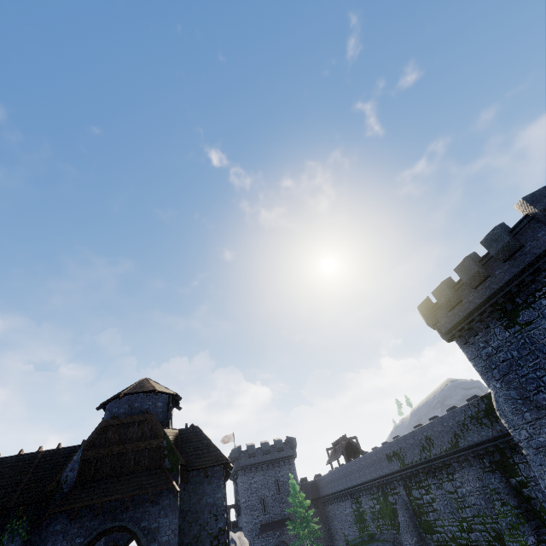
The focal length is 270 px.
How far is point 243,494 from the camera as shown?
4391cm

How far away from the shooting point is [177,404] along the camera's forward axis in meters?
25.1

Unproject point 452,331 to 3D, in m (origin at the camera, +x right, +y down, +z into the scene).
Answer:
(13.17, 4.28, 20.02)

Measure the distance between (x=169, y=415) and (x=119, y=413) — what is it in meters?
3.62

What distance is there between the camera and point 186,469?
58.9 ft

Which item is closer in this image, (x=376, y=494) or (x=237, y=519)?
(x=376, y=494)

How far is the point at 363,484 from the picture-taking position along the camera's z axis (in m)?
35.4

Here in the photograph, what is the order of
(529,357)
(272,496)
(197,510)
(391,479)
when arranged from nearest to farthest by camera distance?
1. (529,357)
2. (197,510)
3. (391,479)
4. (272,496)

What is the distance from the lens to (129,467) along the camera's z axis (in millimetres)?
16000

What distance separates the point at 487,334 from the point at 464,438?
1041cm

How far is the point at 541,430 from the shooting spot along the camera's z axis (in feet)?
49.1

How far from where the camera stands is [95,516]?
14.3 metres

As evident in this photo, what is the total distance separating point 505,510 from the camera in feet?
61.6

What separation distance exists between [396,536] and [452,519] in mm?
10395

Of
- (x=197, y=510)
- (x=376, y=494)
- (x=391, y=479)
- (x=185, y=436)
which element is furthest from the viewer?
(x=376, y=494)

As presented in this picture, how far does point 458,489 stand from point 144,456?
25.7 metres

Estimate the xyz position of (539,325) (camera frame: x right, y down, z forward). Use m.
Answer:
(14.96, 2.94, 15.32)

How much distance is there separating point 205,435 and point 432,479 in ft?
72.1

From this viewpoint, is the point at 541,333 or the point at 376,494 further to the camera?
the point at 376,494

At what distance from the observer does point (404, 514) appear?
28.4 m

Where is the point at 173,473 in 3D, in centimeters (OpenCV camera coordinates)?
(-588, 1189, 1616)

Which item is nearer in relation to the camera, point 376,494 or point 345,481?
point 376,494

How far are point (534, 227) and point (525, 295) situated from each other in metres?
3.90
